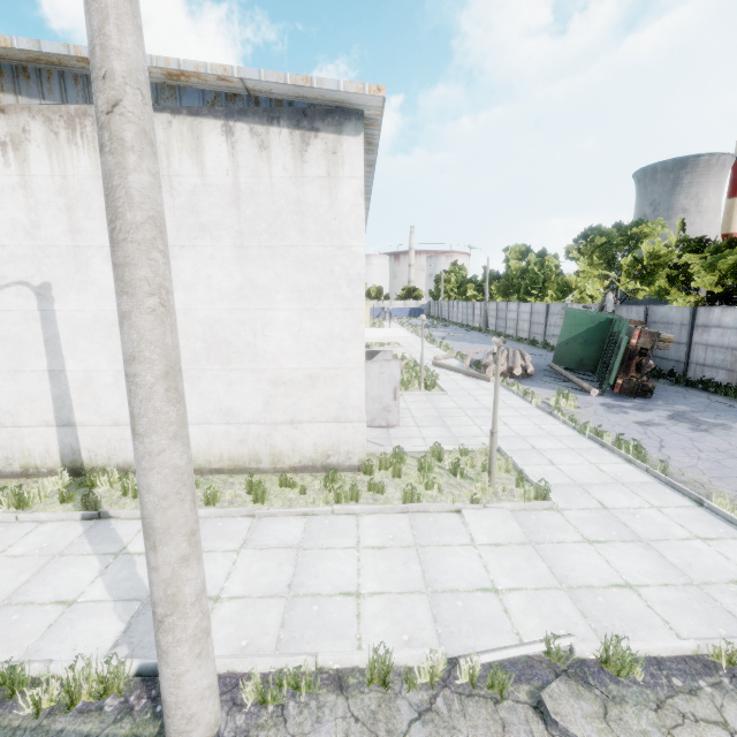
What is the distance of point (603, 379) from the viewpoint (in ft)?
55.8

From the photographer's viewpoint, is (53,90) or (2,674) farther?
(53,90)

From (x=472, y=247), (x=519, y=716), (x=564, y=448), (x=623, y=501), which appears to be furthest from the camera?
(x=472, y=247)

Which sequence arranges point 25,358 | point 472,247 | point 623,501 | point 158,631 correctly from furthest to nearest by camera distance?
point 472,247 → point 25,358 → point 623,501 → point 158,631

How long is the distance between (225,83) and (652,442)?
13972 millimetres

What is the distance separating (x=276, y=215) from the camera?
7887 mm

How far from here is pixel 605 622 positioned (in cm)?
482

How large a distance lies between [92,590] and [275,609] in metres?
2.79

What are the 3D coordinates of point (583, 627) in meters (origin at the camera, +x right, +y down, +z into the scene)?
(2.77, 3.34, 4.76)

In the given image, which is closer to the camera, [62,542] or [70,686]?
[70,686]

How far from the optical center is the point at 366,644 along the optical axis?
453 centimetres

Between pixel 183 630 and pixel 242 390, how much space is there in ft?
19.0

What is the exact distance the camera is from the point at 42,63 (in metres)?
7.09

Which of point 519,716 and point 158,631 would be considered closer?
point 158,631

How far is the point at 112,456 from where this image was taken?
28.7 ft

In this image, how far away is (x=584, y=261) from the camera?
28.4 m

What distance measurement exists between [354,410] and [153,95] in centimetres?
772

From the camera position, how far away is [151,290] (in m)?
2.74

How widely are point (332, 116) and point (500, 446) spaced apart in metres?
8.94

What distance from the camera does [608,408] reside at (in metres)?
14.2

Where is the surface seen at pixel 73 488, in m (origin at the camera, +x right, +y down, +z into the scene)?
(-6.58, 2.68, 8.20)

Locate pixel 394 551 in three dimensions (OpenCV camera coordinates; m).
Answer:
(0.44, 3.07, 6.20)

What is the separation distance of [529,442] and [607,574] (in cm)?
535
